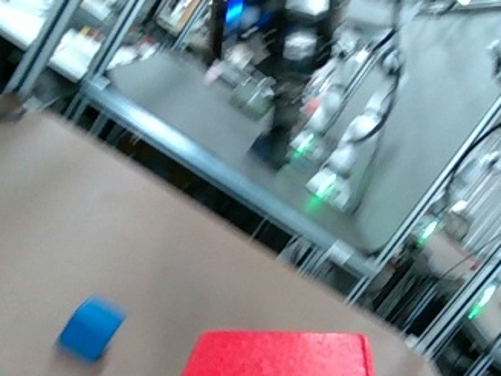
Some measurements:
object width the blue block (centimeters): 5
sensor-to-blue block distance (centimeters): 69
